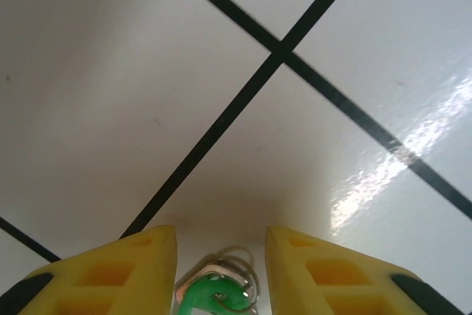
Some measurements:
The gap from the gripper tips to the green key located at [216, 295] is around 22 millimetres.
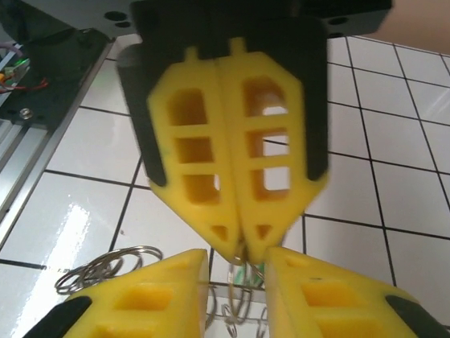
The gap from the gripper tips to the aluminium rail located at [6, 146] is around 375 millimetres.
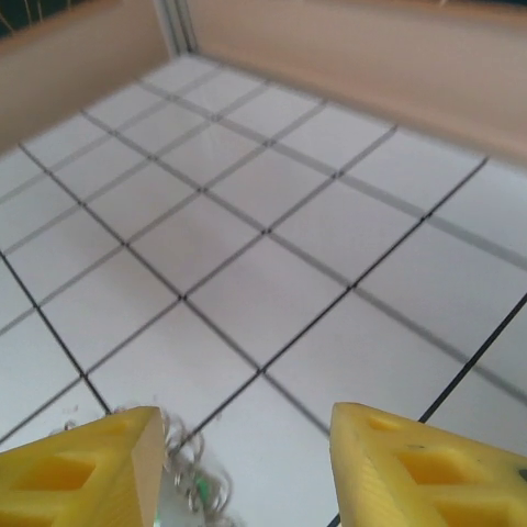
The gap from the gripper tips to the coils located at [180, 456] is around 216 millimetres.
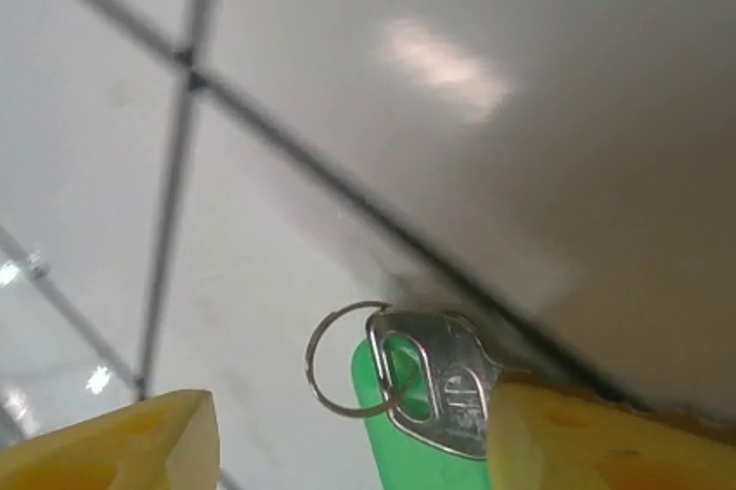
The gap from the gripper tips to the green key located at [433, 464] is around 23 millimetres.
